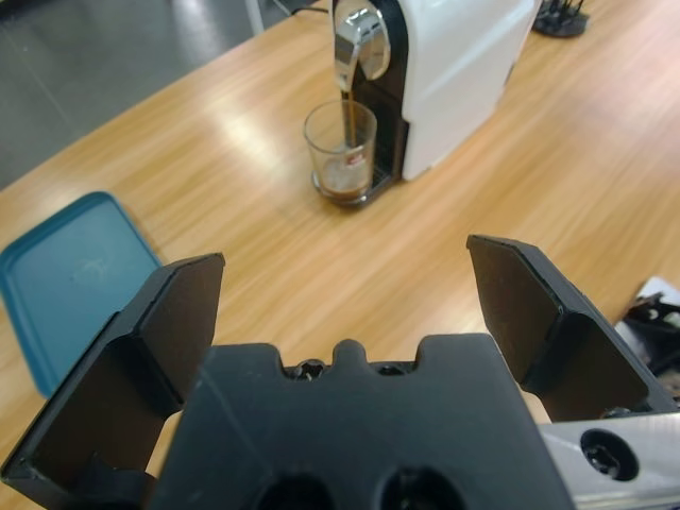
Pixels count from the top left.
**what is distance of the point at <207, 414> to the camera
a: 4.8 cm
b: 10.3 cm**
a

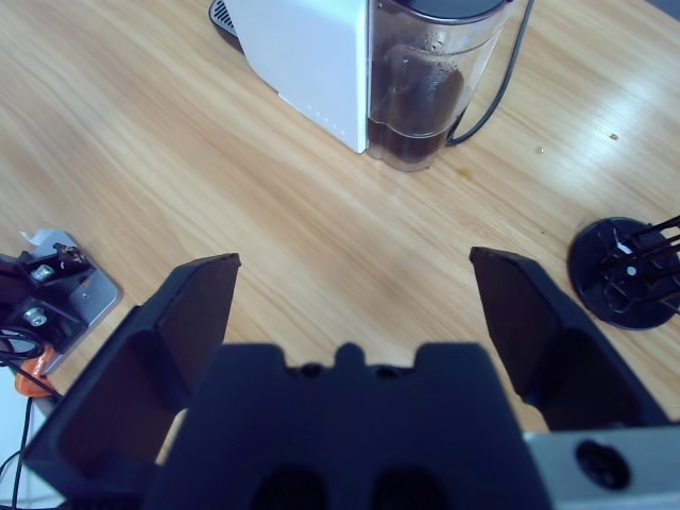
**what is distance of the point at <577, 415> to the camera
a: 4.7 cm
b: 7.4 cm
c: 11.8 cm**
b

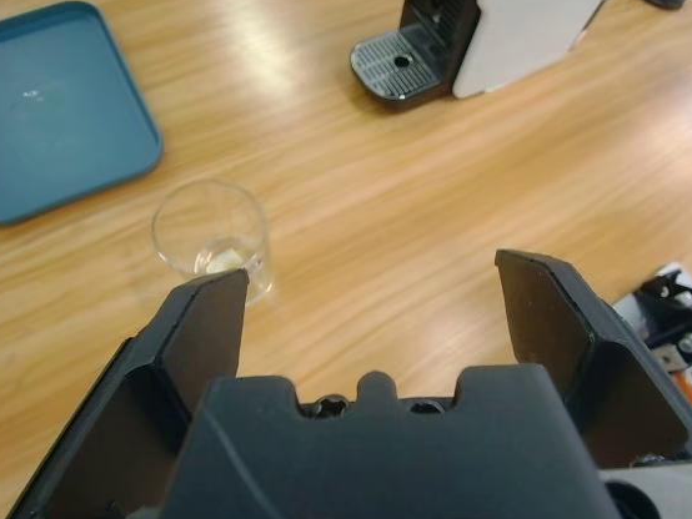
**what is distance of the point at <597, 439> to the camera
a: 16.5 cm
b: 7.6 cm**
b

